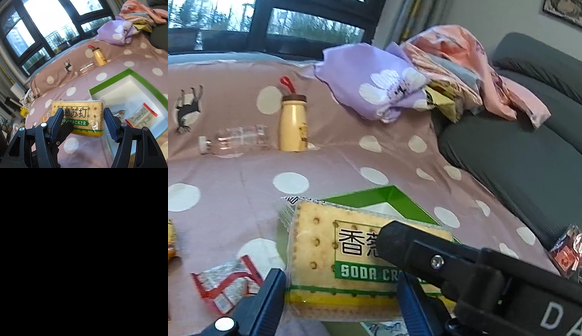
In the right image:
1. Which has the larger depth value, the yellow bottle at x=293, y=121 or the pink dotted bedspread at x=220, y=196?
yellow bottle
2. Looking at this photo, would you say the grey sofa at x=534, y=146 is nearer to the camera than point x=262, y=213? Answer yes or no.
No
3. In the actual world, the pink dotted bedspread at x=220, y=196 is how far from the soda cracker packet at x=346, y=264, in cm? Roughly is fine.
35
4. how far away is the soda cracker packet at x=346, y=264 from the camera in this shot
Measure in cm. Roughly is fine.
11
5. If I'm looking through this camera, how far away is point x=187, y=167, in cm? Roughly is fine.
40
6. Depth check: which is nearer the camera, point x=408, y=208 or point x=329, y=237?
point x=329, y=237
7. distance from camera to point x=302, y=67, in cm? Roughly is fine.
65
